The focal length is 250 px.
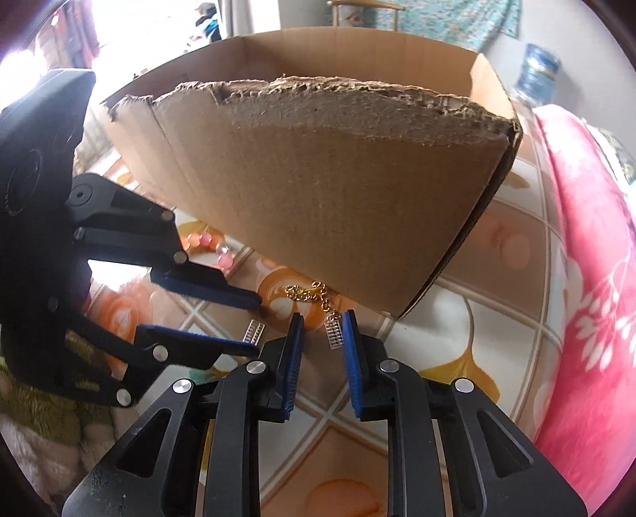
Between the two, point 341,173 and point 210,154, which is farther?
point 210,154

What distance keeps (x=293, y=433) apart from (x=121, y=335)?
0.13m

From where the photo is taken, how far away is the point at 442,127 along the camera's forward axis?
3.9 cm

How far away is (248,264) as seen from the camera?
0.481 feet

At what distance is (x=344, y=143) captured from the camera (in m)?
0.06

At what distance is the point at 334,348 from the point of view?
11.9 centimetres

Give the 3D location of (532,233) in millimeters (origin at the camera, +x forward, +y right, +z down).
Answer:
(140, 163, -23)

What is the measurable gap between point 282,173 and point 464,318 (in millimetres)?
119

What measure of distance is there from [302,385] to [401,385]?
0.06 m

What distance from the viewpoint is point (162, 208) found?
0.11 metres

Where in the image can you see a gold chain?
(309, 293)

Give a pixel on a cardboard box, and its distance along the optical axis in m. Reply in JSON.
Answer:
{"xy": [330, 191], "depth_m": 0.072}

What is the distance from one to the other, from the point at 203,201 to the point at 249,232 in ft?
0.12

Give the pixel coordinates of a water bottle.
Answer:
(537, 76)

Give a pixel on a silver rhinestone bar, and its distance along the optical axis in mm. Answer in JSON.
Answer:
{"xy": [332, 329], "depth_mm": 125}

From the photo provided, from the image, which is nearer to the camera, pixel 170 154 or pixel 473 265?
pixel 170 154

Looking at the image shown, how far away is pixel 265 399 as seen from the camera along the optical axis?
67mm

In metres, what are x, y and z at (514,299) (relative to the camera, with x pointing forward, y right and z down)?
(0.118, 0.118, 0.023)

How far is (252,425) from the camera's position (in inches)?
2.19

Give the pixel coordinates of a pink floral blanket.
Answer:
(589, 279)

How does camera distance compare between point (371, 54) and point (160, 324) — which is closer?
point (160, 324)

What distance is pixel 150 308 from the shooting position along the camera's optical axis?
0.13m
